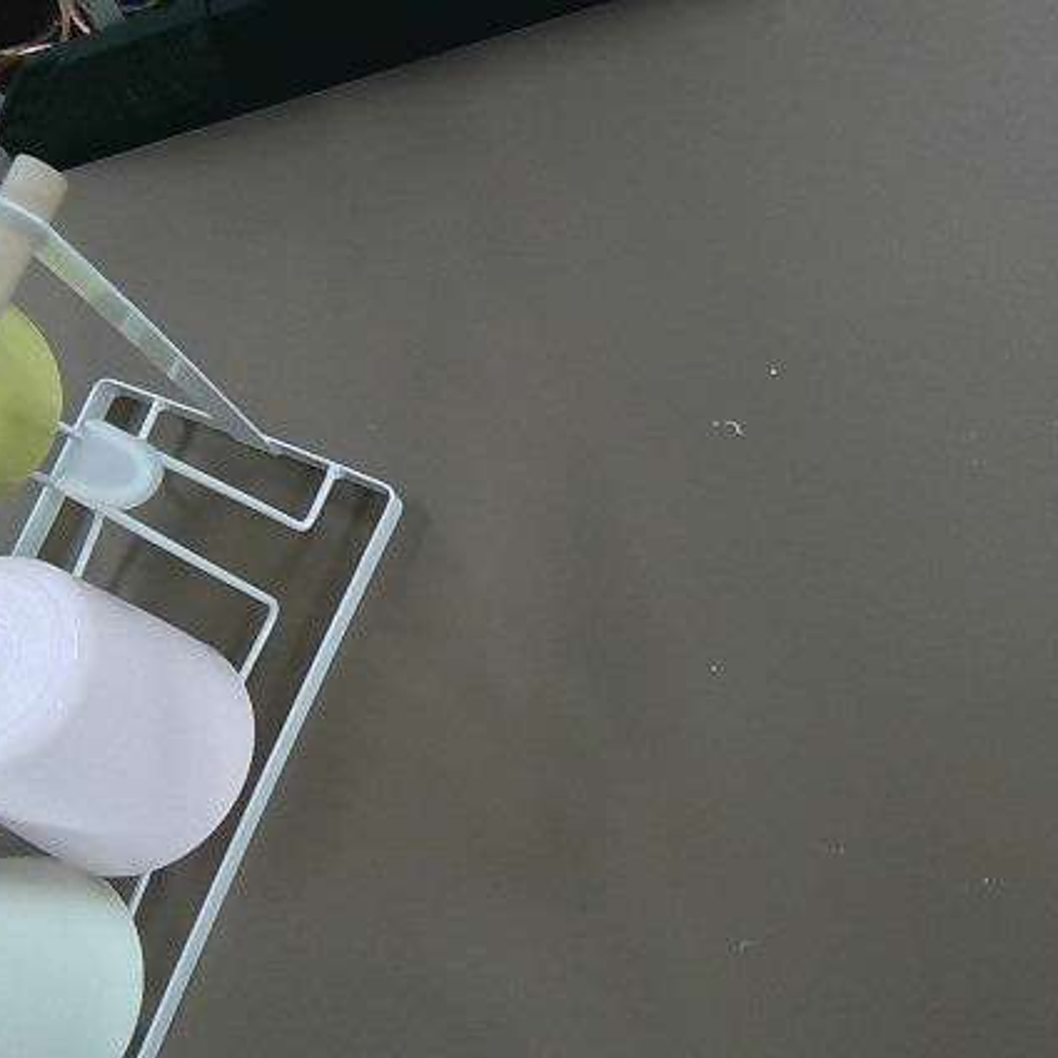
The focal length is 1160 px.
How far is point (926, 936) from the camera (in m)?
0.389
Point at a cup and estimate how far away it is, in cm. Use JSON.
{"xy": [68, 712], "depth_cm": 27.6}
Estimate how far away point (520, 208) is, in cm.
46.5
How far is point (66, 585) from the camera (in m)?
0.284
